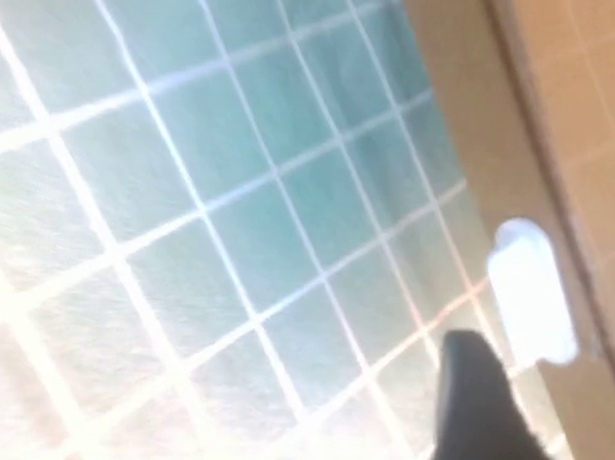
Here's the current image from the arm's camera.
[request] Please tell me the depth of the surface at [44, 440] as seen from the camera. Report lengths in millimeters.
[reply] 246 millimetres
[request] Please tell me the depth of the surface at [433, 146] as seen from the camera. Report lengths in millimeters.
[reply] 372 millimetres
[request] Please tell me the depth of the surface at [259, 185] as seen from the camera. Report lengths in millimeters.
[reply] 309 millimetres
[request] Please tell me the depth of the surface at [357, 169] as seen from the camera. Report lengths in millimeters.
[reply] 341 millimetres
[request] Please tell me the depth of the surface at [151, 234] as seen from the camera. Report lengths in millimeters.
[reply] 278 millimetres
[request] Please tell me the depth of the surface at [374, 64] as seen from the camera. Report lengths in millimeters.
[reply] 356 millimetres
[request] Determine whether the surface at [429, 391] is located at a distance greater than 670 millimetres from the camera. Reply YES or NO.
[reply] NO
